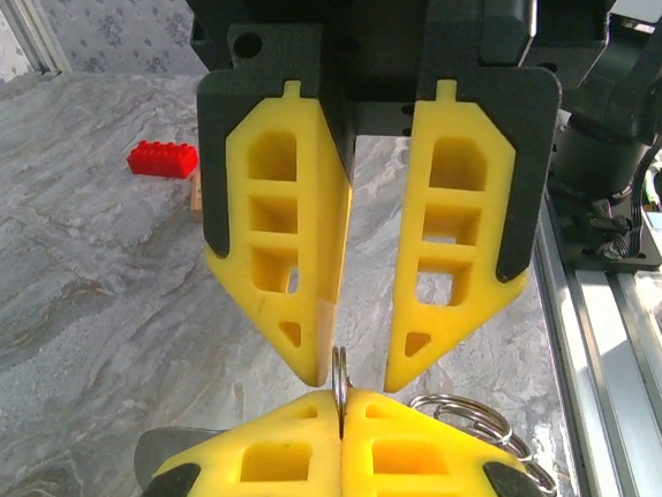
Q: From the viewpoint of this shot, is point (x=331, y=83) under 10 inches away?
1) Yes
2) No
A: 1
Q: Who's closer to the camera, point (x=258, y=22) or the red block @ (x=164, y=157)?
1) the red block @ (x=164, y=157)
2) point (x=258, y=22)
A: 2
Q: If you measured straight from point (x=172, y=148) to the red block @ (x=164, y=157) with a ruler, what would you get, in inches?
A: 0.6 inches
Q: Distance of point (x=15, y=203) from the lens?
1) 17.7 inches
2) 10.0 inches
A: 1
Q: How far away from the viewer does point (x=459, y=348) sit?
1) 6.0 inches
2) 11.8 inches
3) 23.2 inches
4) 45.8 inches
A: 2
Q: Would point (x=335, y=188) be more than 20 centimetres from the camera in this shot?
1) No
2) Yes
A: 1
